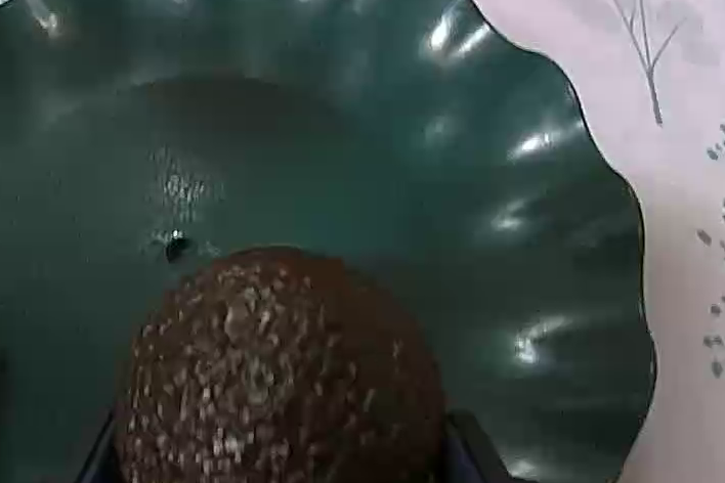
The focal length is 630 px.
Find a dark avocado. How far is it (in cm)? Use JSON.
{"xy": [280, 401], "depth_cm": 8.8}
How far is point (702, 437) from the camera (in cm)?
14.3
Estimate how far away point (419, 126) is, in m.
0.18
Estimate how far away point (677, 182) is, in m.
0.18
